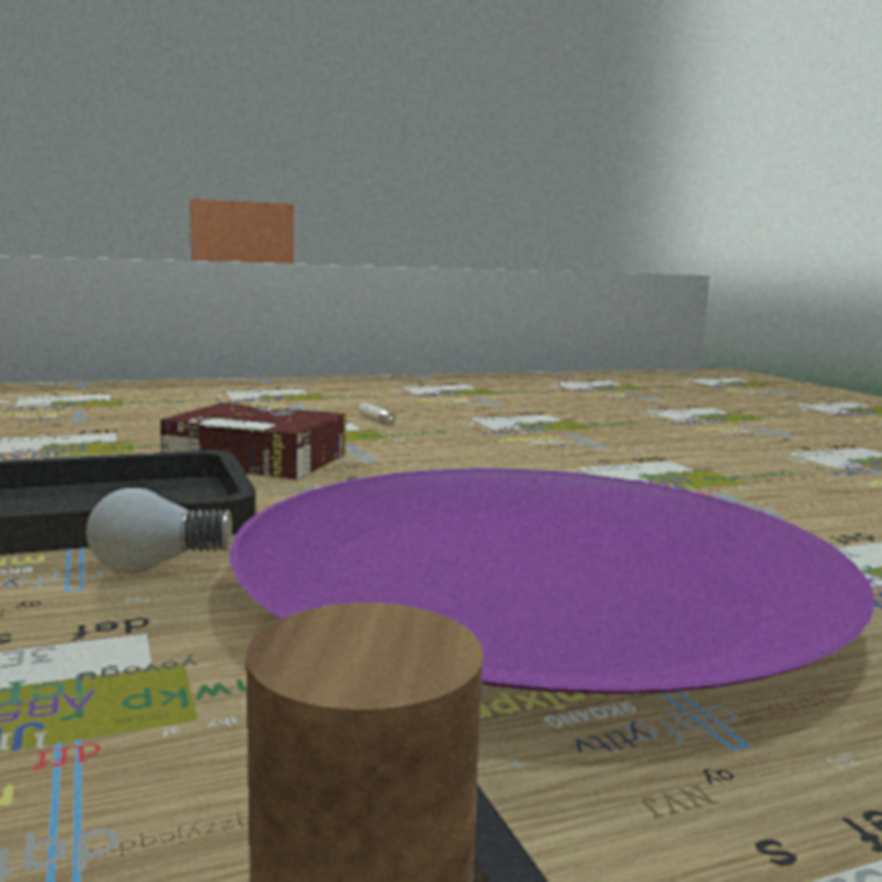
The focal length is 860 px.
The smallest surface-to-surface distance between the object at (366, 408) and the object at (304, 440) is 10.1 centimeters.
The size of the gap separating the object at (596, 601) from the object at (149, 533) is 0.4 centimeters.
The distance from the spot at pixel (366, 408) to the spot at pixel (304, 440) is 18.5 centimeters.
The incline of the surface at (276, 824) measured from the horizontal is 90°.
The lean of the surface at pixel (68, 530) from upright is 0°.
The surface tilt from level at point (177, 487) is 1°.
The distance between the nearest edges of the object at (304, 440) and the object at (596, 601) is 7.1 centimeters.
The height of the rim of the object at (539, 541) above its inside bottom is 1.4 centimeters.
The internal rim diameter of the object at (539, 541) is 23.3 centimeters.
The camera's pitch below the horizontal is 12°.
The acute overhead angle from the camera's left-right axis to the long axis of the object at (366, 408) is 58°.
